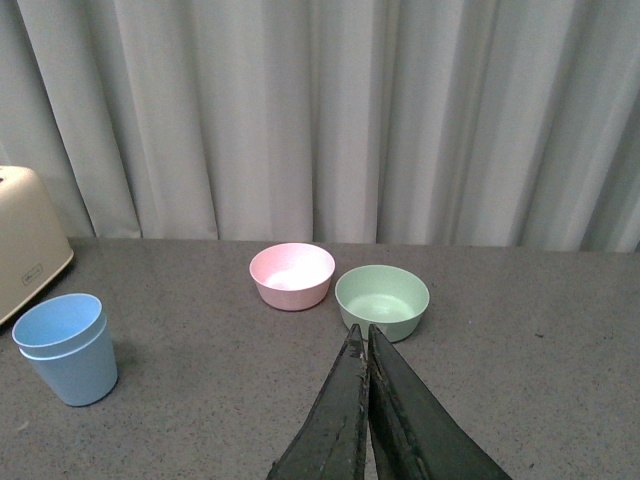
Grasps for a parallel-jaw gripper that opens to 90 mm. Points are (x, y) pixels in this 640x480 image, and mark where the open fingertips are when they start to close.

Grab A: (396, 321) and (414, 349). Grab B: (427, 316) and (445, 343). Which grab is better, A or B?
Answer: A

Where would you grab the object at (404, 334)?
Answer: [[366, 337], [433, 336]]

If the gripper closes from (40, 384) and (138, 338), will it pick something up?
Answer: No

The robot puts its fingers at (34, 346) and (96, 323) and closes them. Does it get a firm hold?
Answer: No

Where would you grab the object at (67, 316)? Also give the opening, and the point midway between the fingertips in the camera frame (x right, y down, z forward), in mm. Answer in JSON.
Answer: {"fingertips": [[15, 361], [114, 321]], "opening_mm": 90, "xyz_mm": [-255, 96, 398]}

